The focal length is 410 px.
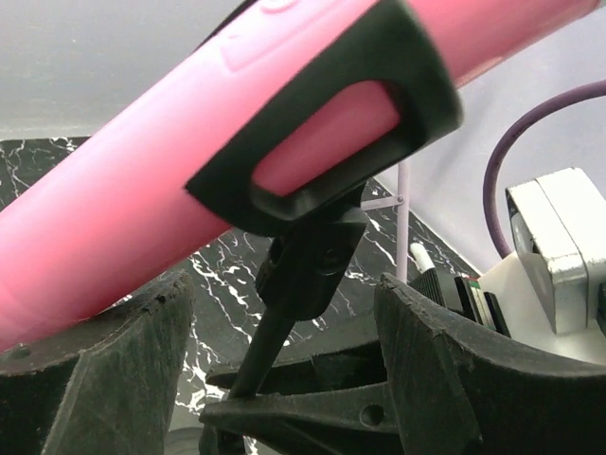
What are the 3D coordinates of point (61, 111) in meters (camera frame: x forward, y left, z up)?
(0.569, 0.345, 0.165)

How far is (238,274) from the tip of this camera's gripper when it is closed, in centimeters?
35.9

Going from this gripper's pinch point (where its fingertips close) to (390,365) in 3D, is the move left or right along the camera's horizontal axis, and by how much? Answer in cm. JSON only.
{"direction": "right", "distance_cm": 3.4}

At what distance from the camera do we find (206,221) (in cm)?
8.0

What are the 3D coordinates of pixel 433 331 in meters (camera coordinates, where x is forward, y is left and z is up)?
(0.090, -0.028, -0.023)

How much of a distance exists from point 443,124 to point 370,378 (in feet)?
0.459

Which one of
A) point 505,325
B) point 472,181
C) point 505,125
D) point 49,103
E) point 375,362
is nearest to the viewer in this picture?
point 505,325

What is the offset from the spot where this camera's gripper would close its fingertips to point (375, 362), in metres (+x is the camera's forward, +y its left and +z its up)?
(0.030, -0.039, -0.040)

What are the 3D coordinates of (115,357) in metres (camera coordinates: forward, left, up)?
(0.081, 0.038, -0.026)

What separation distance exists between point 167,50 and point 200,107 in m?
0.624

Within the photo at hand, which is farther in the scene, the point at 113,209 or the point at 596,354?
the point at 596,354

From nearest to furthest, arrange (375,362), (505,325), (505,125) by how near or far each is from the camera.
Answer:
(505,325)
(375,362)
(505,125)

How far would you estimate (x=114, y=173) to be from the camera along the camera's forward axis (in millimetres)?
76

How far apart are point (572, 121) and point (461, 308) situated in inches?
22.91

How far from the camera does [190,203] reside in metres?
0.077

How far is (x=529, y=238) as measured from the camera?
0.430ft

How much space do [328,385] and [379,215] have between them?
55.2 centimetres

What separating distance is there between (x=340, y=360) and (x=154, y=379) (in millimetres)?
96

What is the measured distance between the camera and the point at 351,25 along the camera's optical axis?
66 mm

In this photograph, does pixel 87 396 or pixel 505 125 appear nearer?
pixel 87 396

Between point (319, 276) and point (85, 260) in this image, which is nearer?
point (85, 260)

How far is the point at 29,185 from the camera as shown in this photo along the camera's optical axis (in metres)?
0.483

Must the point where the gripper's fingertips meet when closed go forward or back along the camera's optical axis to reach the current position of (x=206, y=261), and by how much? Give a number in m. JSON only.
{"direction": "forward", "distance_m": 0.344}

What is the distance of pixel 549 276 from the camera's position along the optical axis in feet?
0.392

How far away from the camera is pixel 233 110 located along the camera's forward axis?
70 mm

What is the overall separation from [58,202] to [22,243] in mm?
13

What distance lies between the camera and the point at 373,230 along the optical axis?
676mm
